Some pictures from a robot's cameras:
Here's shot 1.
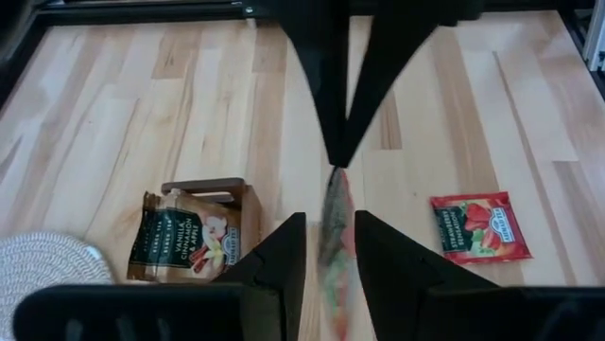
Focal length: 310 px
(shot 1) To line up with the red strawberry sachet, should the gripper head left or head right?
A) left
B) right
B
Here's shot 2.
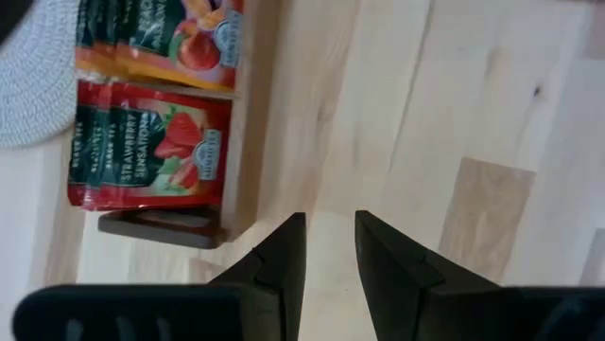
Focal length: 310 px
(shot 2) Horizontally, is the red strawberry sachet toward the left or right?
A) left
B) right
A
